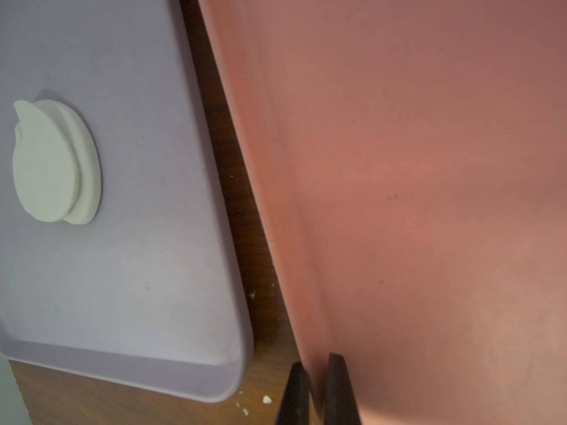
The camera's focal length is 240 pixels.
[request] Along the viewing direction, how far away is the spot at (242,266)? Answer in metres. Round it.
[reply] 0.11 meters
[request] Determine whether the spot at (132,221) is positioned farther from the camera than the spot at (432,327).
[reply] yes
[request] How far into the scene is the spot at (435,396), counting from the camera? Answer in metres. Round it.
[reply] 0.08 meters
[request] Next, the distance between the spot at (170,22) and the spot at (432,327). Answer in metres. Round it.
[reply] 0.14 meters
